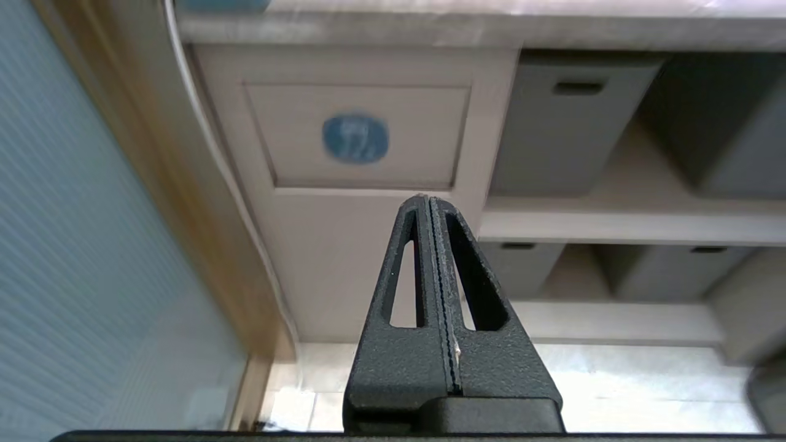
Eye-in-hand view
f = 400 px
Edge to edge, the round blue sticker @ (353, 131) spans 0.10m.
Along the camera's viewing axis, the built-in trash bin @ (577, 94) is 0.64m out.
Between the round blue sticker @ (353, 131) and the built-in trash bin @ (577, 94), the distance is 0.36m.
